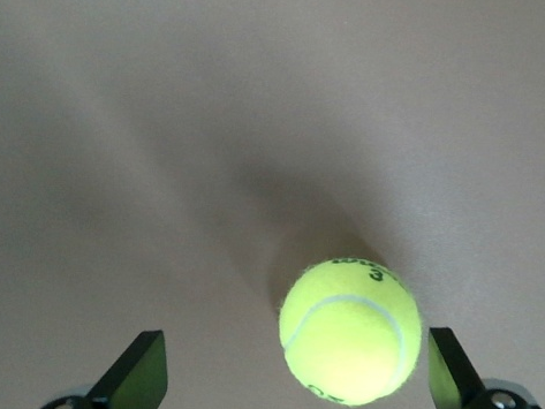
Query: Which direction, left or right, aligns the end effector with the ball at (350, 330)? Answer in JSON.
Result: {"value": "right"}
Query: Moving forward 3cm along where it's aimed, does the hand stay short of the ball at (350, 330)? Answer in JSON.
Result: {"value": false}
